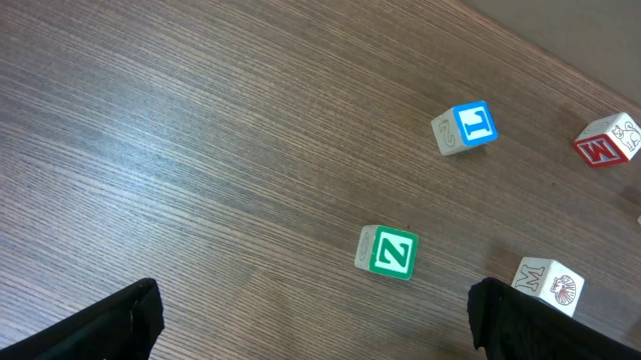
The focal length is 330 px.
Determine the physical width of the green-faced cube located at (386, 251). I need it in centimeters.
3.8 centimeters
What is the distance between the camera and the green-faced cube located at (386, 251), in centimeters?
20.8 centimeters
